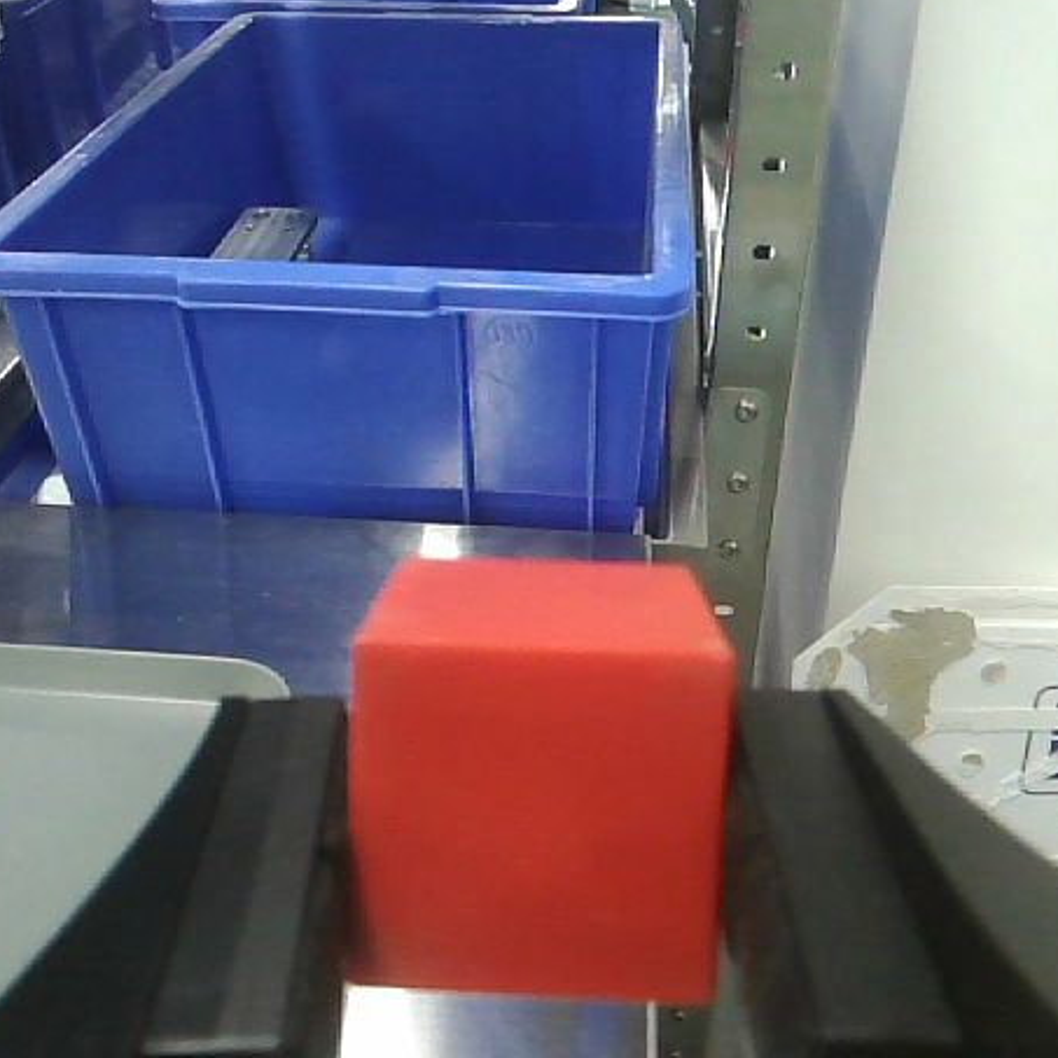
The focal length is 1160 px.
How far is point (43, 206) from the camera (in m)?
0.588
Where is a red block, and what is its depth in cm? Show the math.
Position in the image: (540, 706)
Opposite edges: (348, 764), (723, 787)
Size in pixels = sqrt((723 - 348)^2 + (787 - 764)^2) = 376 px
True size: about 3.2 cm
Distance from the camera = focal length * true size / size in pixels = 1160 * 3.2 / 376 = 9.9 cm
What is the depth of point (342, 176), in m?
0.947
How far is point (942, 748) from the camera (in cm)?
84.1
